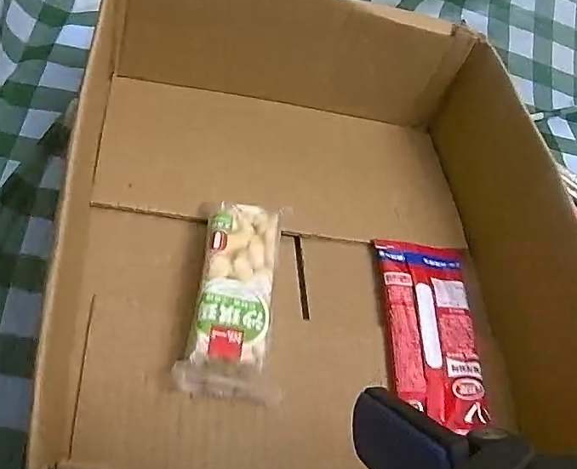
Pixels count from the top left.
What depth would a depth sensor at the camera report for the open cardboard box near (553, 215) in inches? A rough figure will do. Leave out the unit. 14
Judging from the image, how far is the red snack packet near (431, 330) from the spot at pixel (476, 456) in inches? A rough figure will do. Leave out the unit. 11
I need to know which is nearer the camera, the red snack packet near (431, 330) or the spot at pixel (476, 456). spot at pixel (476, 456)
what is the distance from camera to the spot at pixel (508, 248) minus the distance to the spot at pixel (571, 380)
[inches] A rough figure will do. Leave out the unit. 3
